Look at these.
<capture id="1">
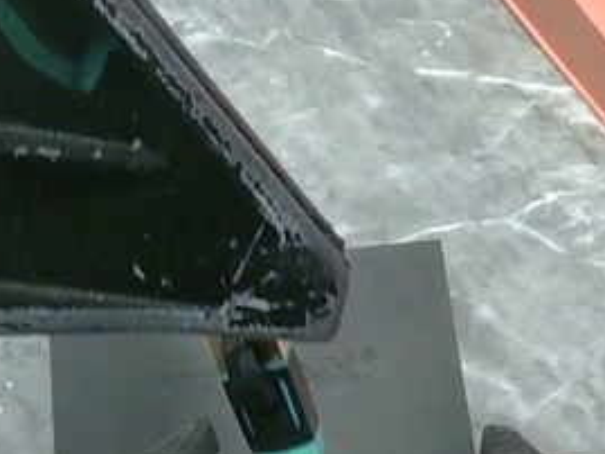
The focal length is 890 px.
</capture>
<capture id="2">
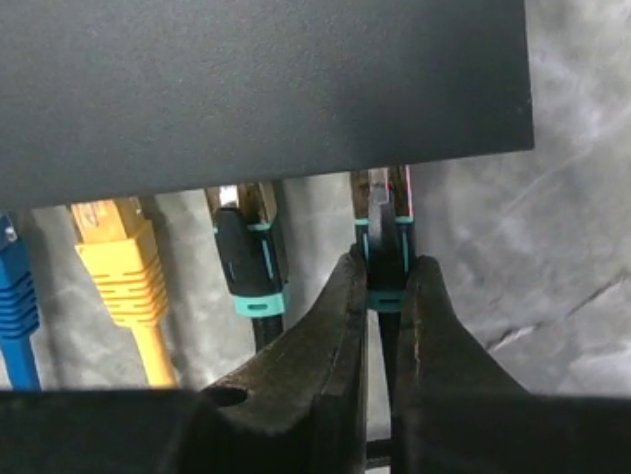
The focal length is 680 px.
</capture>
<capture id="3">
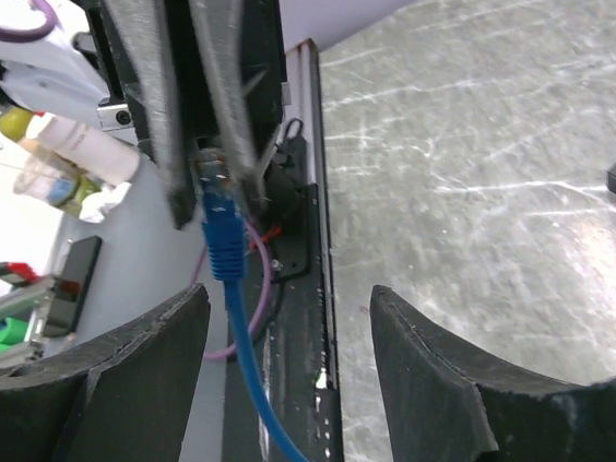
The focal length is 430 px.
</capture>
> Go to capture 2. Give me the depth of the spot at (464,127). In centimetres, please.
11.4 cm.
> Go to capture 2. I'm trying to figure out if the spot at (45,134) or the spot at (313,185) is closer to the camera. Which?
The spot at (45,134).
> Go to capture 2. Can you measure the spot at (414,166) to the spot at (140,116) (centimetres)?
5.5 cm.
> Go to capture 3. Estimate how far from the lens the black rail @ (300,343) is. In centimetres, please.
42.0 cm.
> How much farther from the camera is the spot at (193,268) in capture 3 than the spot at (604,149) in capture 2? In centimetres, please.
42.7 cm.
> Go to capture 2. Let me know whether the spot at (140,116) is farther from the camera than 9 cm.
Yep.
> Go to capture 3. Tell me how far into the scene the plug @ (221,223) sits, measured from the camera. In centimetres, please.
12.9 cm.
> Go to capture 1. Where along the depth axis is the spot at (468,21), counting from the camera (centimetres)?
43.1 cm.
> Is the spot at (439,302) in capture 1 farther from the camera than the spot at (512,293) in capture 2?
Yep.
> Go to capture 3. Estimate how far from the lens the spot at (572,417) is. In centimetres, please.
4.3 cm.
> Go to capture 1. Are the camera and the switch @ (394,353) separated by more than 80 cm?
Nope.
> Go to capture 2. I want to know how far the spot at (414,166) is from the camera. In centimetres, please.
14.3 cm.
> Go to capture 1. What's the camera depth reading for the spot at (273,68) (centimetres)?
42.0 cm.
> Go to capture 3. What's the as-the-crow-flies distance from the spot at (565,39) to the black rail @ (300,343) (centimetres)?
39.3 cm.
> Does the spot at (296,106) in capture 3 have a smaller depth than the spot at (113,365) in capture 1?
Nope.
